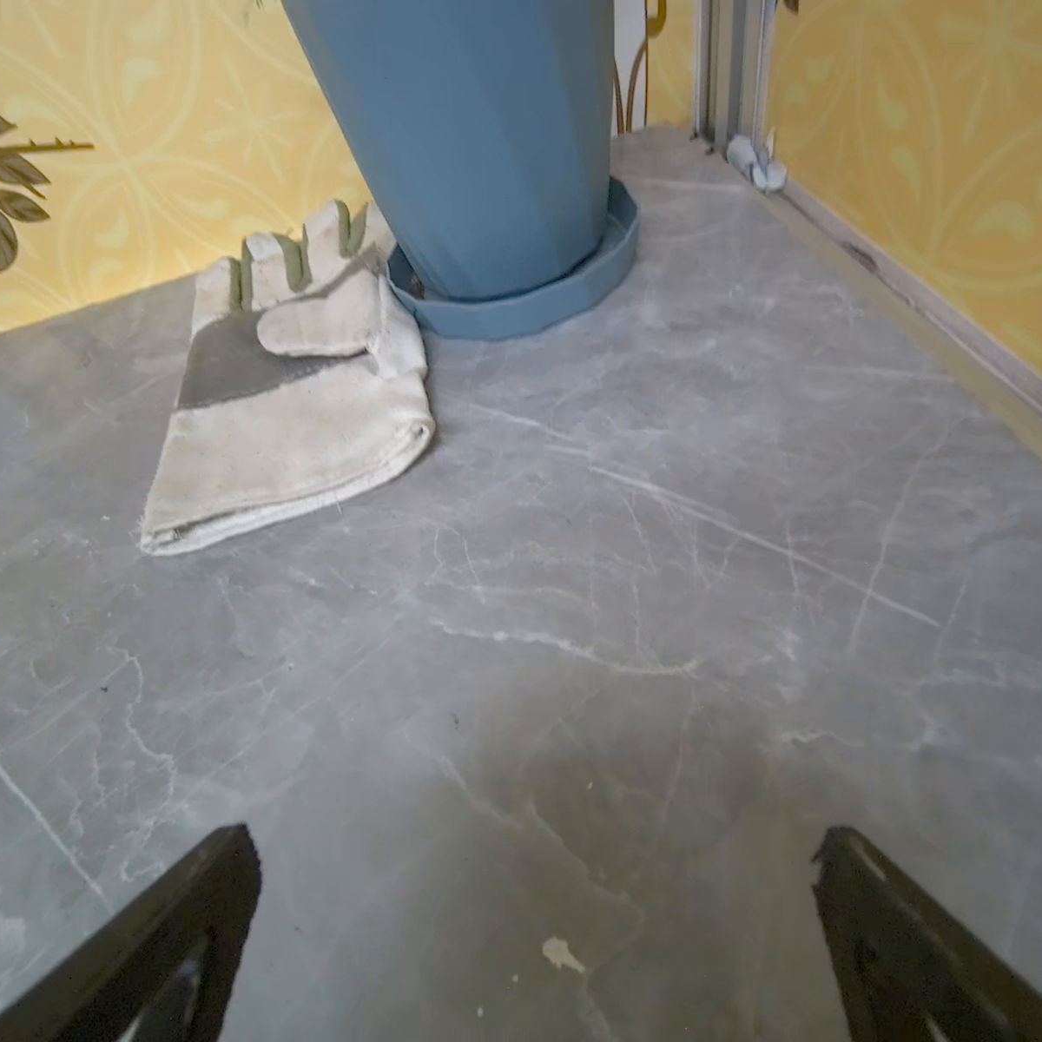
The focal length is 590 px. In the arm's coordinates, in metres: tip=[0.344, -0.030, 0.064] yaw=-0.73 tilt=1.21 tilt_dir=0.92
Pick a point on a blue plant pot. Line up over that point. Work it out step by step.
Blue plant pot: at (464, 89)
Spot straight below the gripper: (573, 934)
Gap right in the picture ≈ -0.015 m
Gap up in the picture ≈ 0.236 m
Picture right, in the arm's axes = (cos(yaw), sin(yaw)) = (cos(-0.73), sin(-0.73)) = (0.745, -0.667)
Picture up, in the arm's axes = (-sin(yaw), cos(yaw)) = (0.667, 0.745)
Move = gap right * picture right + gap up * picture up = -0.015 * (0.745, -0.667) + 0.236 * (0.667, 0.745) = (0.146, 0.186) m
New position = tip + move = (0.344, -0.030) + (0.146, 0.186) = (0.490, 0.156) m
Distance to move = sqrt(0.146^2 + 0.186^2) = 0.236 m
Already lined up (within 0.02 m)? 0.236 >= 0.02, so no
